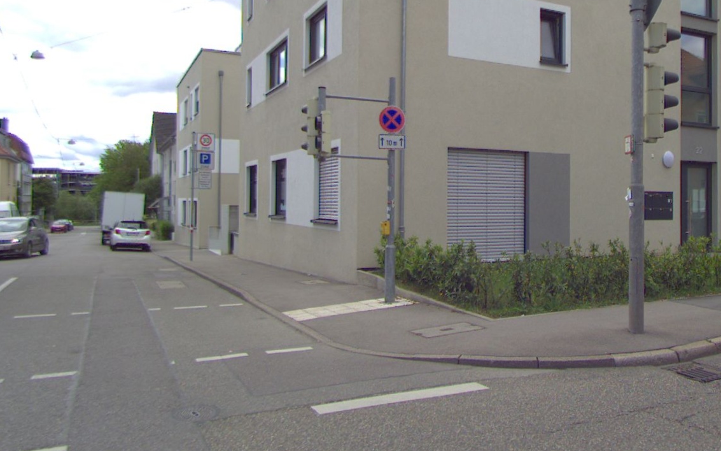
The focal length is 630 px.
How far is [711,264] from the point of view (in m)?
9.86

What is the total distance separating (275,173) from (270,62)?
11.0 feet

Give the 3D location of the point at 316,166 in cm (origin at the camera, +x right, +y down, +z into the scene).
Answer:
(-99, -133, 1494)

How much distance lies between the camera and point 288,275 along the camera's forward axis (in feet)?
45.9

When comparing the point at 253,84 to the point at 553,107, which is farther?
the point at 253,84

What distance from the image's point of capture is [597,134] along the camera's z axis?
14388mm

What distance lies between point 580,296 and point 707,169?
10.2 meters

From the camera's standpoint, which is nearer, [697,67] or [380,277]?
[380,277]

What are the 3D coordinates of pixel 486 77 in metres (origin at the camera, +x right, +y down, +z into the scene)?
(2.70, -3.07, 13.19)

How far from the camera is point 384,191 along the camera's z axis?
40.9 feet

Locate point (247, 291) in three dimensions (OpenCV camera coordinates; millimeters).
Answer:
(-1943, 1102, 11612)

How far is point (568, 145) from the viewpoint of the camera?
14.1 metres

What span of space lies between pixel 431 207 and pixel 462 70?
9.45 feet

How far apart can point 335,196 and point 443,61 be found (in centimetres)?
350

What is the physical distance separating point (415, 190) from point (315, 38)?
5268 mm

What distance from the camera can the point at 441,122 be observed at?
42.1 feet

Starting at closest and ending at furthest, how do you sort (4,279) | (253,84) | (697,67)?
1. (4,279)
2. (697,67)
3. (253,84)

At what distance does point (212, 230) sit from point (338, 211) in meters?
19.4

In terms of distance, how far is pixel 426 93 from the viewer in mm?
12675

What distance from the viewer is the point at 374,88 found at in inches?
483

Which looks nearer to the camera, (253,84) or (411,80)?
(411,80)

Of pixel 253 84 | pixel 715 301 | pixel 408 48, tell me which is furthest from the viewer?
pixel 253 84

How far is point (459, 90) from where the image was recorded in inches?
509
